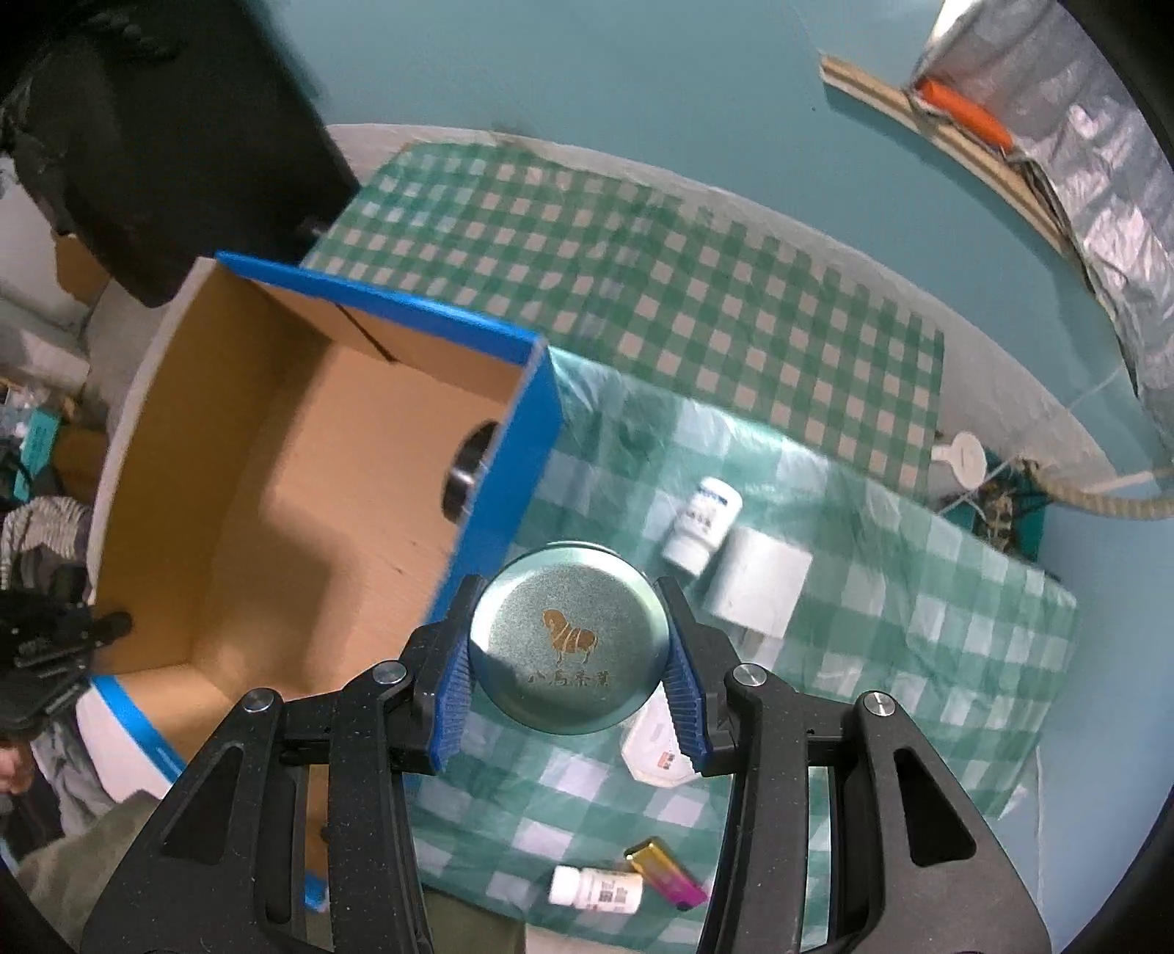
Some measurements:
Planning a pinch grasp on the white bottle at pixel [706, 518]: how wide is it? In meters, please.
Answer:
Something like 0.027 m.
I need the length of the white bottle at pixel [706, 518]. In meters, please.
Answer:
It measures roughly 0.050 m.
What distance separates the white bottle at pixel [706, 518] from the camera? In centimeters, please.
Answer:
Looks like 22.6 cm.
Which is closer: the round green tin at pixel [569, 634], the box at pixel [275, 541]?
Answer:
The round green tin is closest.
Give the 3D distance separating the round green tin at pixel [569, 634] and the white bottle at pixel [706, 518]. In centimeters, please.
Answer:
They're about 15.8 cm apart.
